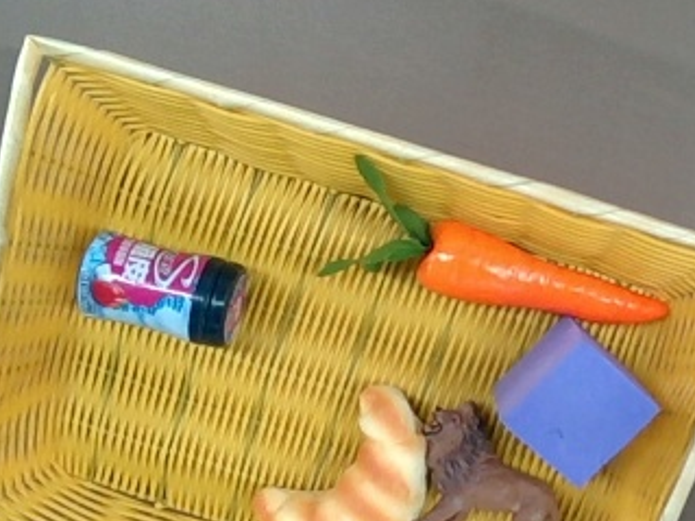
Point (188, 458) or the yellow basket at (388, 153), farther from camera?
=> point (188, 458)
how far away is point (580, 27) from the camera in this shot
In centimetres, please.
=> 46.1 centimeters.
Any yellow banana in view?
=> no
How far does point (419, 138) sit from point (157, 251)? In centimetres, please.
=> About 15.4 centimeters.
